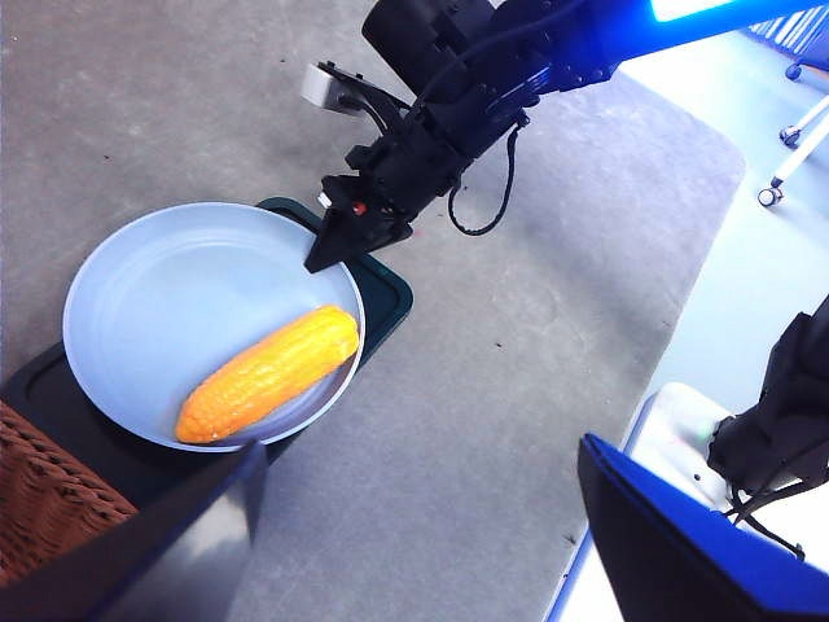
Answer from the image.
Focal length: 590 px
1. To grab the plate at [197, 279], should the gripper move toward the left or right side of the image? Return JSON.
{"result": "left"}
2. Suppose the image is mirrored so that its left and right trade places. Is the plate at [197, 279] then on the right or left side? Return JSON.
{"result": "right"}
3. Suppose two copies of the brown wicker basket at [56, 504] slid sideways at the same speed in opposite directions. Which way, right or left, is the one that exits the photo first going? Return JSON.
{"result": "left"}
